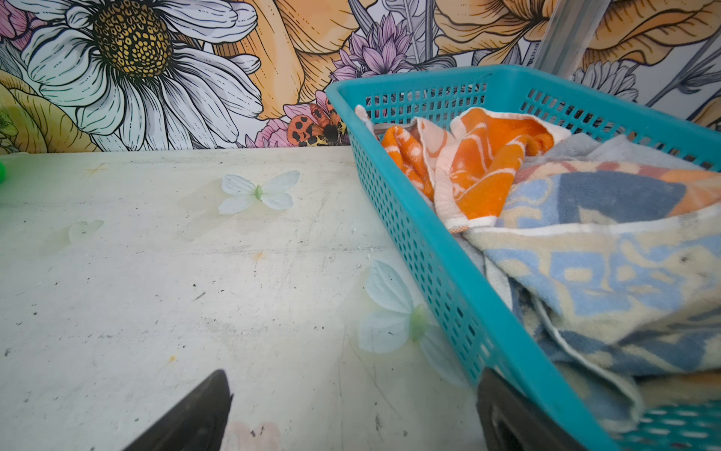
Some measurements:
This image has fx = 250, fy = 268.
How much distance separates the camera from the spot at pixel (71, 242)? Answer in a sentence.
The picture puts the spot at pixel (71, 242) at a depth of 0.26 metres.

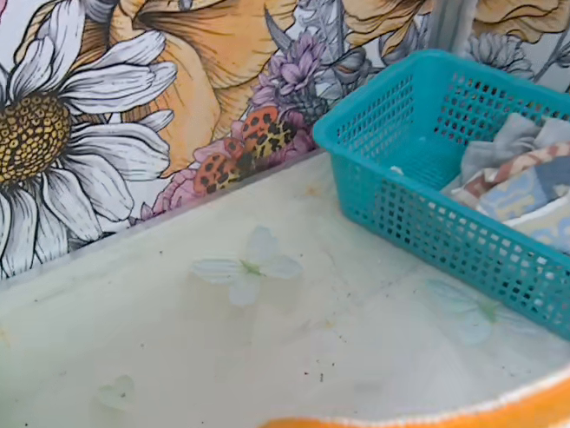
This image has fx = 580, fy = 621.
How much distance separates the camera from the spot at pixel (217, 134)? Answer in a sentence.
The picture puts the spot at pixel (217, 134) at a depth of 0.69 metres.

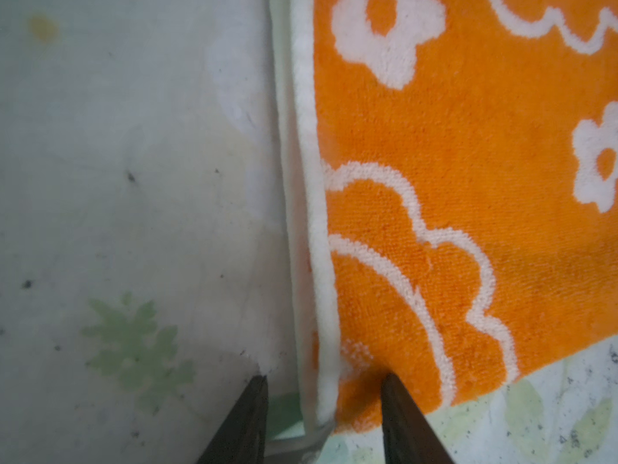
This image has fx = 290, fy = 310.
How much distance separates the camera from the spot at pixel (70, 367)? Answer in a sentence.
The picture puts the spot at pixel (70, 367) at a depth of 0.08 metres.

